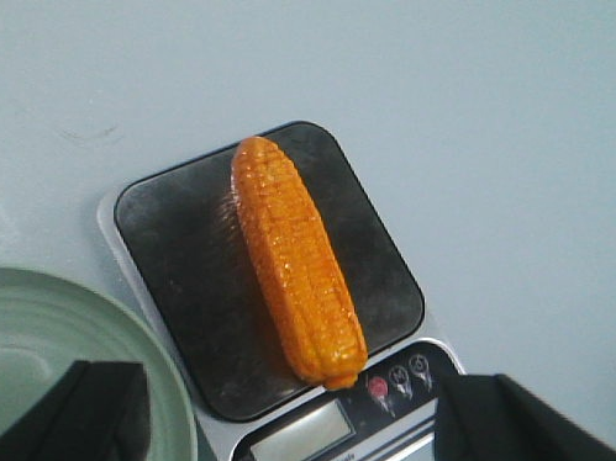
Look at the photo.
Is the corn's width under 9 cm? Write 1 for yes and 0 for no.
1
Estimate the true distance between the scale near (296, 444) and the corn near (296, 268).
9.7 cm.
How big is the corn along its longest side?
13.5 cm.
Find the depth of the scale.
32.1 cm.
